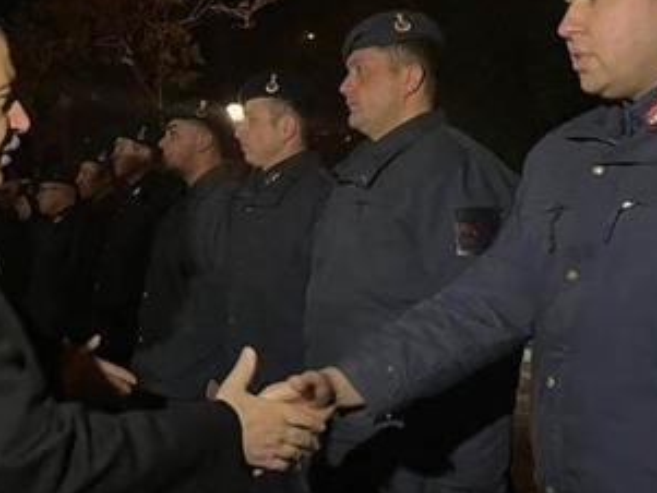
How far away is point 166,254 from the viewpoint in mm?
6417

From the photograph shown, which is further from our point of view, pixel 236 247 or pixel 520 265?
pixel 236 247

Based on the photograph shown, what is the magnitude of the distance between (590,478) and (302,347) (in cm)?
285

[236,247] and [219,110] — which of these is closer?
[236,247]

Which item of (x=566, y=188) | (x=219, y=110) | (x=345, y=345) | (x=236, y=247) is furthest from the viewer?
(x=219, y=110)

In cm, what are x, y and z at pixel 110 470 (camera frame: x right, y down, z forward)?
(-50, 51, 232)

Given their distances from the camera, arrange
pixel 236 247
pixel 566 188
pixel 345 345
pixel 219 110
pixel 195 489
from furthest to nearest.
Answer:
pixel 219 110 → pixel 236 247 → pixel 345 345 → pixel 566 188 → pixel 195 489

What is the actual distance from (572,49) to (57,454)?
1852 mm

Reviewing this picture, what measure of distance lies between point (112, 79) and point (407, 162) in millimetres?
27500

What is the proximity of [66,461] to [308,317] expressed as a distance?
95.1 inches

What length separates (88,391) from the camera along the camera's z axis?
3.39 meters

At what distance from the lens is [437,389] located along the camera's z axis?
3295 millimetres

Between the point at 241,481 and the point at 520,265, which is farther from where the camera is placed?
the point at 520,265

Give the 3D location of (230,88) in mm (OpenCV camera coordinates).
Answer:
(-3008, -4849, 30741)

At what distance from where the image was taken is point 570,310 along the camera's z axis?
8.88 feet

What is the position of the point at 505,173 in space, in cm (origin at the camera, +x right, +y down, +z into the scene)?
(79, -33, 450)

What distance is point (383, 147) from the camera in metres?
4.57

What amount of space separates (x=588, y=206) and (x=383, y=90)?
2.17 meters

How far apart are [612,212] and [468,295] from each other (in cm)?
72

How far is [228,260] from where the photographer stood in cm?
575

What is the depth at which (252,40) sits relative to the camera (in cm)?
3299

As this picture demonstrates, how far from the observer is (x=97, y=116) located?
30.7 metres

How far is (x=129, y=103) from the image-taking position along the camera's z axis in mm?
30142
